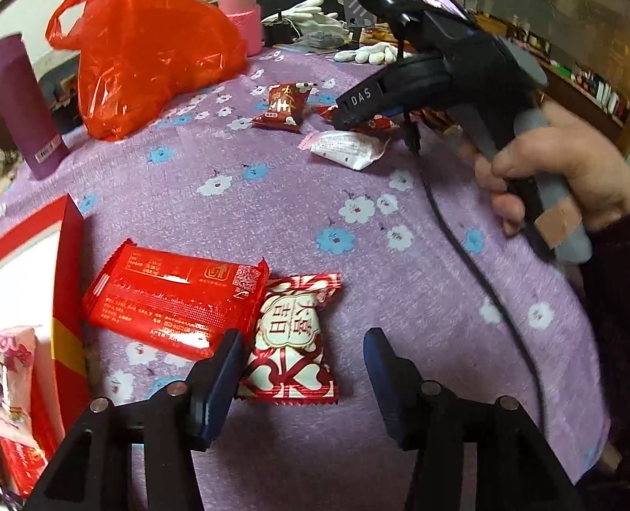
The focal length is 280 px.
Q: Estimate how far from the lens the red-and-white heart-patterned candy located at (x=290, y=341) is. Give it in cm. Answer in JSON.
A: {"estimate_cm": 11.5}
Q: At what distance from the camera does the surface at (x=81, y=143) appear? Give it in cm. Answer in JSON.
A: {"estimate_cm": 26.1}
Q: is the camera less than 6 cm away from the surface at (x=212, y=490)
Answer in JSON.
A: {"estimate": false}
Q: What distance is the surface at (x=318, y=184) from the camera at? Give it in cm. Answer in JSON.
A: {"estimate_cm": 19.9}
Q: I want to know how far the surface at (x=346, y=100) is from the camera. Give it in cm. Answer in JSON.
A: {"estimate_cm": 16.2}
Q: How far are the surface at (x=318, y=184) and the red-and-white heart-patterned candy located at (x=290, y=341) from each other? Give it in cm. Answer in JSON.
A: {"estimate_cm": 12.3}
